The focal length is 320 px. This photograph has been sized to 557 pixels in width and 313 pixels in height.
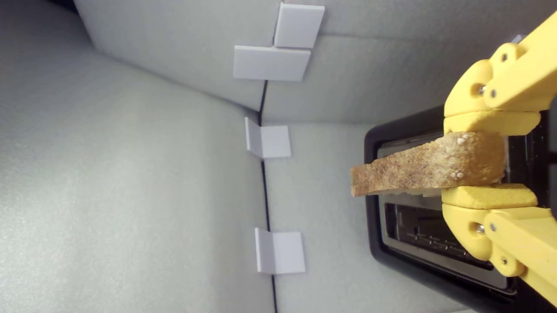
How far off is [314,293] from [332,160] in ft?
0.837

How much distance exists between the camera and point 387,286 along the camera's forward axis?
0.585m

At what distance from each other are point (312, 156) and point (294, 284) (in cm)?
24.5

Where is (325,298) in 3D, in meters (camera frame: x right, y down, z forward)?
(0.098, 0.236, 0.563)

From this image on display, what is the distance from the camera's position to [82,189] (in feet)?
1.285

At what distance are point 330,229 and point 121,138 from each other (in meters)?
0.391

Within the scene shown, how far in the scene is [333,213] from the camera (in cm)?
62.0

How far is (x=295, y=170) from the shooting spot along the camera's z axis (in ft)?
2.092

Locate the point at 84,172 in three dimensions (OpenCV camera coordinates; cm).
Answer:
(-22.8, 1.3, 40.1)

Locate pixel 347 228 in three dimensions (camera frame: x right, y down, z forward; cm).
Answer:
(14.9, 12.4, 61.4)

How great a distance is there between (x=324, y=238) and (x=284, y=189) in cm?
11.7

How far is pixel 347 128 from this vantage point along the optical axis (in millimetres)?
680

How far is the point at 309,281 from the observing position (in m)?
0.570

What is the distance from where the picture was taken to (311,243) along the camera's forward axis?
595 millimetres

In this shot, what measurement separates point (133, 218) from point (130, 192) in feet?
0.111

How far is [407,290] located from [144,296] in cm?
45.5

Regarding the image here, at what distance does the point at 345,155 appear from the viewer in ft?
2.173

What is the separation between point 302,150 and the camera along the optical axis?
65.2cm
